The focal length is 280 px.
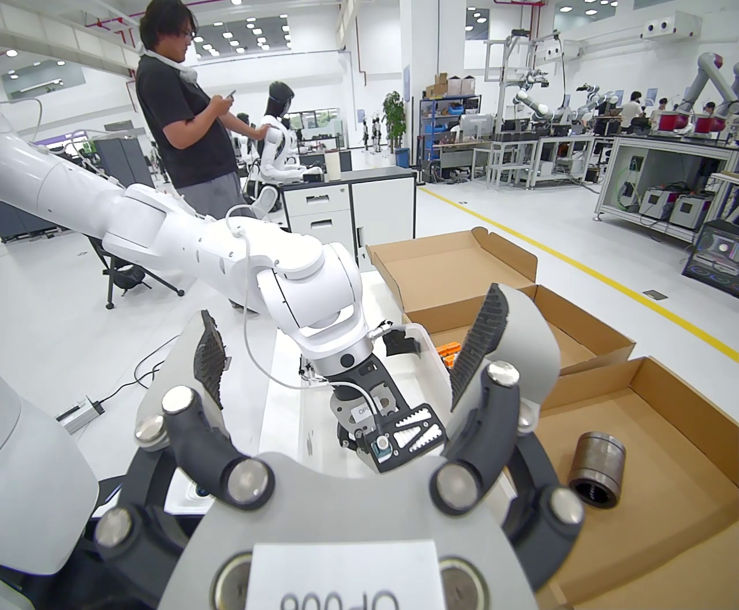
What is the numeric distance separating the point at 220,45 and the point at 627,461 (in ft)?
26.265

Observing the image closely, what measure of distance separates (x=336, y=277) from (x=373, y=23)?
7.441m

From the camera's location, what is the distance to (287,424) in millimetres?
435

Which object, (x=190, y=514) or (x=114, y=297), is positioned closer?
(x=190, y=514)

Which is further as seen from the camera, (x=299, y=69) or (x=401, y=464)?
(x=299, y=69)

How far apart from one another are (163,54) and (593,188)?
5.507 meters

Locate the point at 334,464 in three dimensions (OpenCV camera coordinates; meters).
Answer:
(-0.033, 0.230, 0.371)

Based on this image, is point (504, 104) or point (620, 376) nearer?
point (620, 376)

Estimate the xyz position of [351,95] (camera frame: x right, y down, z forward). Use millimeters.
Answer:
(-172, -4306, 5959)

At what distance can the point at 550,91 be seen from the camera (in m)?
4.630

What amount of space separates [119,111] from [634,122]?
10384mm

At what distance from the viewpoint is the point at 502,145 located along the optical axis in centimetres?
425.0

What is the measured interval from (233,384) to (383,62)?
6864mm

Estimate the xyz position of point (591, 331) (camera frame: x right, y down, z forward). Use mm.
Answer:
(420, 69, 483)

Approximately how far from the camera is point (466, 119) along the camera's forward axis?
4.788 metres

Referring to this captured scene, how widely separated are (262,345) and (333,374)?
1.556 metres

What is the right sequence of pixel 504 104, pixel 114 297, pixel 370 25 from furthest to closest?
pixel 370 25
pixel 504 104
pixel 114 297

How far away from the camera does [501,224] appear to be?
3145mm

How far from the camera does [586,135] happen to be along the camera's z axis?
4369 millimetres

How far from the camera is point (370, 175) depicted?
151.1cm

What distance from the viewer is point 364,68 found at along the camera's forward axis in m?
5.697

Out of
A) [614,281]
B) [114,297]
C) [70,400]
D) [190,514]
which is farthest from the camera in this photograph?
[114,297]

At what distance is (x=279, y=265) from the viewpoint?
0.269m
